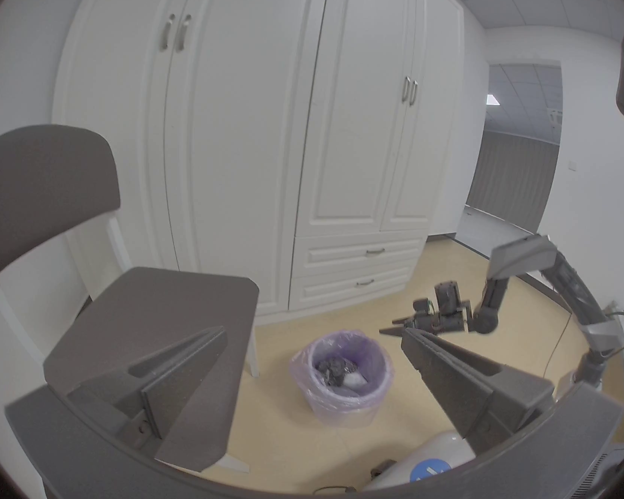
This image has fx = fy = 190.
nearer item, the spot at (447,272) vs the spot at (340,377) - The spot at (340,377)
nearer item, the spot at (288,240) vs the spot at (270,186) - The spot at (270,186)
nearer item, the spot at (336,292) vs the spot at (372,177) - The spot at (372,177)
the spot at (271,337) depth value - 801 mm
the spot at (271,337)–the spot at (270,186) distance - 627 mm
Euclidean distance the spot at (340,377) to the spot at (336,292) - 446 mm
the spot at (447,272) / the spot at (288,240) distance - 1510 mm
